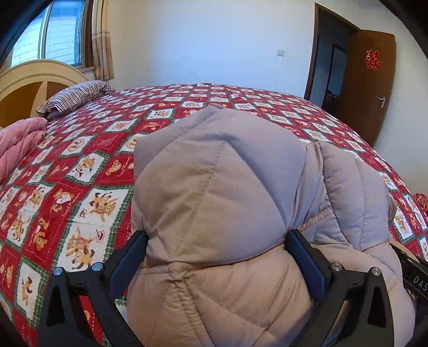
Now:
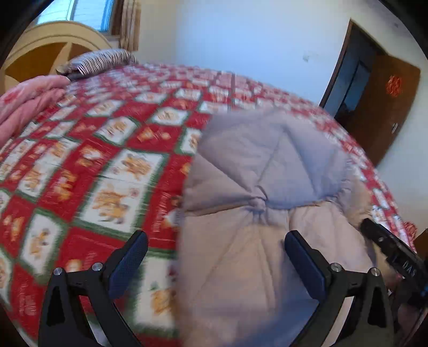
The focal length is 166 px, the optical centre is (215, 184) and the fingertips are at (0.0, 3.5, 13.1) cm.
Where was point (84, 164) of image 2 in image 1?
[56, 210]
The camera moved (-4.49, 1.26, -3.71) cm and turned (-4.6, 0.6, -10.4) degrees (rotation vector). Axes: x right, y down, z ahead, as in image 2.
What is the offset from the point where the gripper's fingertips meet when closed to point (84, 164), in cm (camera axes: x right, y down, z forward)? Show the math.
Match in image 1: (56, 210)
Lens distortion: too large to triangulate
Estimated depth ≈ 20.2 cm
Right of the camera ≈ -20.9 cm
Down from the camera ≈ -3.2 cm
Offset = (right, down, depth) - fingertips = (-20.9, -3.2, 20.2) - (0.0, 3.5, 13.1) = (-20.9, -6.7, 7.1) cm
Between the fingers? no
